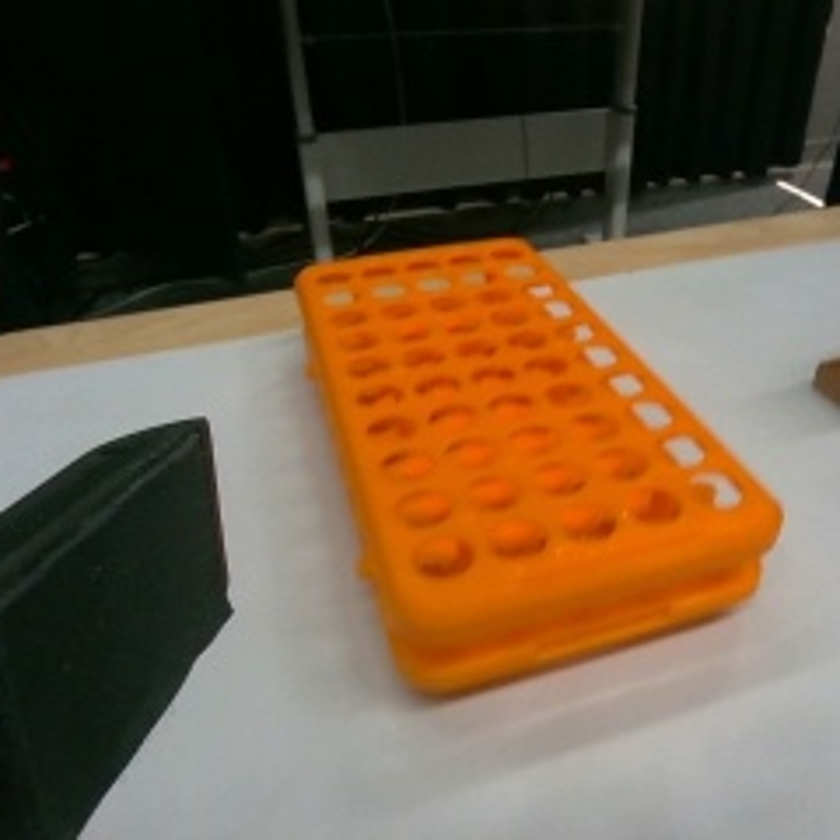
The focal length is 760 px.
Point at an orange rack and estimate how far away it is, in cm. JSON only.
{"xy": [568, 523], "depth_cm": 23.5}
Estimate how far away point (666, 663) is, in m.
0.247
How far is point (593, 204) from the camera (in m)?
2.383
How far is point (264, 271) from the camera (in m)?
1.984
